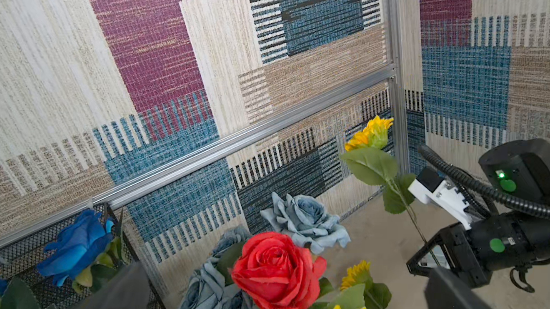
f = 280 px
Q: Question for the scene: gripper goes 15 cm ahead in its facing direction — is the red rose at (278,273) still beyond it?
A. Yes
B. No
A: B
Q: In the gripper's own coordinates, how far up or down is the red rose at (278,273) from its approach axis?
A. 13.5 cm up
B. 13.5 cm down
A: B
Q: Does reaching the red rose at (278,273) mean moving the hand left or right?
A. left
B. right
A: A
